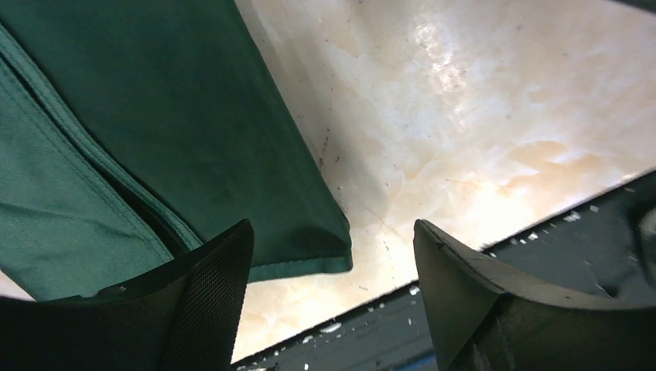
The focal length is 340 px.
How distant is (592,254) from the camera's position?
0.664ft

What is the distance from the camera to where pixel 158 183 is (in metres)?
0.16

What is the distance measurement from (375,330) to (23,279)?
205 millimetres

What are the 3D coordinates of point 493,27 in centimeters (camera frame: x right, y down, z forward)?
(7.0, -6.9, 14.4)

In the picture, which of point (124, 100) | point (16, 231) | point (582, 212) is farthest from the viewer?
point (582, 212)

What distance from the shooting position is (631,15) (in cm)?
14.6

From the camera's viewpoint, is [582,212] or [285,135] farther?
[582,212]

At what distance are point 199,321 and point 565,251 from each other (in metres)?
0.21

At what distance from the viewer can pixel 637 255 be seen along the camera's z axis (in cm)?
20.3

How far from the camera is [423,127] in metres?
0.16

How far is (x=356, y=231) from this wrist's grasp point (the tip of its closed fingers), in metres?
0.04

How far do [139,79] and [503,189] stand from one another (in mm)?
185

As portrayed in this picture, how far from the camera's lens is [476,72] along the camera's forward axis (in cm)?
15.2

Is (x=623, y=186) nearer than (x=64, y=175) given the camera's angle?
No

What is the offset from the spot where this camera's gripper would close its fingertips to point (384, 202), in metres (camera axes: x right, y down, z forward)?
(0.027, -0.010, 0.029)

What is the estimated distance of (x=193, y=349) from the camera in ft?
0.28

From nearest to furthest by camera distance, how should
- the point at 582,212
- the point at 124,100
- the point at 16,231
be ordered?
1. the point at 124,100
2. the point at 16,231
3. the point at 582,212

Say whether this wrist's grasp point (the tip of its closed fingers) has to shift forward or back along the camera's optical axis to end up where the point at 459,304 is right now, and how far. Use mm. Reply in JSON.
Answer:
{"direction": "back", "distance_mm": 54}

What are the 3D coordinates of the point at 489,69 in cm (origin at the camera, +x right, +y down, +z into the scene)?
(7.1, -5.3, 15.2)

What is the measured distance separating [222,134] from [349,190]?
0.07 meters

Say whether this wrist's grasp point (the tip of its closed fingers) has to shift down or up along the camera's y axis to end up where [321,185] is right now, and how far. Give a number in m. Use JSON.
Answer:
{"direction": "up", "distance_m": 0.019}

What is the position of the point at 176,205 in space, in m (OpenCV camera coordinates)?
(-0.079, 0.010, 0.167)

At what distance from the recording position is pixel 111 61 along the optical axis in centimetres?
13.6

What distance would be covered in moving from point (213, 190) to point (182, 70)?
5.7 cm

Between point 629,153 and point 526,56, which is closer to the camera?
point 526,56

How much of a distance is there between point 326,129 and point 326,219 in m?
0.05

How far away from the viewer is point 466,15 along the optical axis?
0.463 feet
